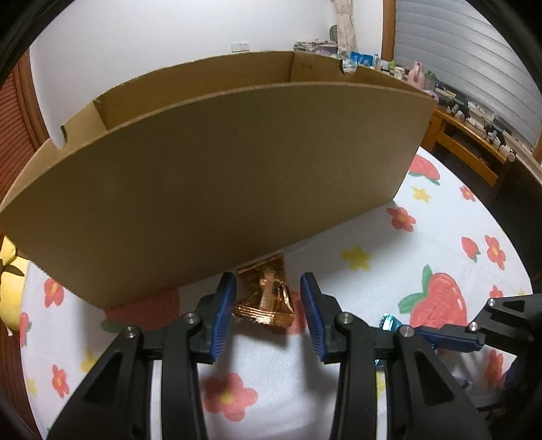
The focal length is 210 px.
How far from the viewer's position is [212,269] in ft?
0.470

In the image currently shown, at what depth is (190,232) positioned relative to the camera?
10.4cm

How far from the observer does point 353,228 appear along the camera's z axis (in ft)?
0.575

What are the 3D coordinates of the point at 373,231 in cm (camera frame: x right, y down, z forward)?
(9.6, 0.5, 17.3)

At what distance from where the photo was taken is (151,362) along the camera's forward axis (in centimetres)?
6.4

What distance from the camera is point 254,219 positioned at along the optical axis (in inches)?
4.68

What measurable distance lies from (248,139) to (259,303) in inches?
3.35

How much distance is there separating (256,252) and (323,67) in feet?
0.783

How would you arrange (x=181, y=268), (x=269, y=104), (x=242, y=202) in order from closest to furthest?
(x=269, y=104)
(x=242, y=202)
(x=181, y=268)

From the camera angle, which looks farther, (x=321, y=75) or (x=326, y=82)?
(x=321, y=75)

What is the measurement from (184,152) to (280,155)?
43 millimetres

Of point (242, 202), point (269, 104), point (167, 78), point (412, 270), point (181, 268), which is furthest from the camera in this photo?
point (167, 78)

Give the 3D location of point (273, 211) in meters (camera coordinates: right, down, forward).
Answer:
(0.003, -0.008, 0.121)

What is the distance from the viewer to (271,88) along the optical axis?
0.063 meters

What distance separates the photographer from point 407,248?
16.0 cm

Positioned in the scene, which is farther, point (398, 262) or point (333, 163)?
point (398, 262)

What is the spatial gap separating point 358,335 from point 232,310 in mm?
68

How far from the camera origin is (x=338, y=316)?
0.255 feet

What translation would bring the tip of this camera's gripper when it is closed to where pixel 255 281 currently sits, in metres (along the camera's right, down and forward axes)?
(-0.008, 0.003, 0.006)

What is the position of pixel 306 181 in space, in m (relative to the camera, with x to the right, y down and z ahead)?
(0.021, -0.024, 0.113)

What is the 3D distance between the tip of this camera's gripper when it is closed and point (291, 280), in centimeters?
2.4

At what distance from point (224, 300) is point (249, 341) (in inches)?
1.91

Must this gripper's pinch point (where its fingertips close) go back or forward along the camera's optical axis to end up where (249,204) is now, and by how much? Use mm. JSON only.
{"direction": "back", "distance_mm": 23}

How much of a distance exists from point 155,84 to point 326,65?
8.75 inches

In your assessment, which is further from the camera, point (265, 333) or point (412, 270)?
point (412, 270)

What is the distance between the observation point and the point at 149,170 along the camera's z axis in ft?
0.221

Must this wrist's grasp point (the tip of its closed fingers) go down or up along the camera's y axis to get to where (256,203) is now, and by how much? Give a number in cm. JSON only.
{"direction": "up", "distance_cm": 4.6}
